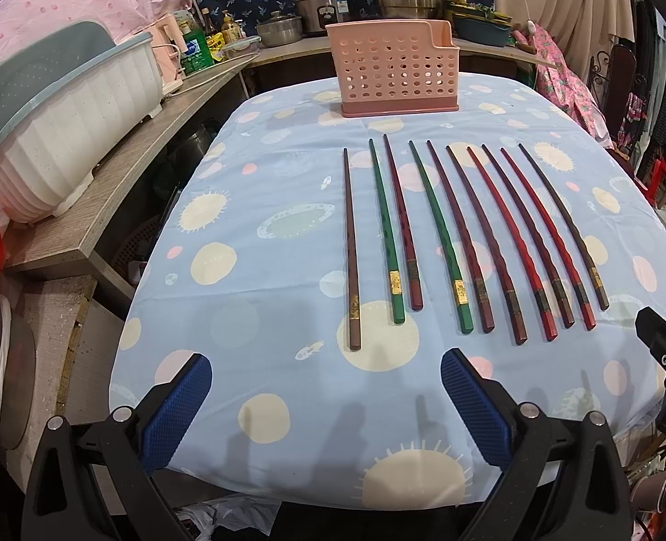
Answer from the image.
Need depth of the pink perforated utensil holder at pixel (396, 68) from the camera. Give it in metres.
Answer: 0.309 metres.
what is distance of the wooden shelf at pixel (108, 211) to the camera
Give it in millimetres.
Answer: 246 millimetres.
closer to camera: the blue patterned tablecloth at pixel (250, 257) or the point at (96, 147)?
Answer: The blue patterned tablecloth at pixel (250, 257).
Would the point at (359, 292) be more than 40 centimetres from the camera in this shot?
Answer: Nope.
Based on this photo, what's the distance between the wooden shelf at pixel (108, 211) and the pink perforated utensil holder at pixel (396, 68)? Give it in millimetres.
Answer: 412 millimetres.
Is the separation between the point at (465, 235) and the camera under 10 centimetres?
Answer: Nope.
